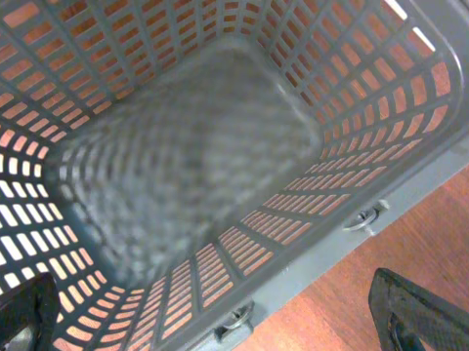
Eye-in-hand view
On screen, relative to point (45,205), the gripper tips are lower.
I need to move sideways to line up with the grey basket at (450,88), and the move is 18.1 centimetres right.
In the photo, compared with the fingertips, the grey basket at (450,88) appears higher.
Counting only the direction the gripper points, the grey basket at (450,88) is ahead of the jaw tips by 17.8 centimetres.
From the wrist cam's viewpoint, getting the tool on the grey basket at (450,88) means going up.
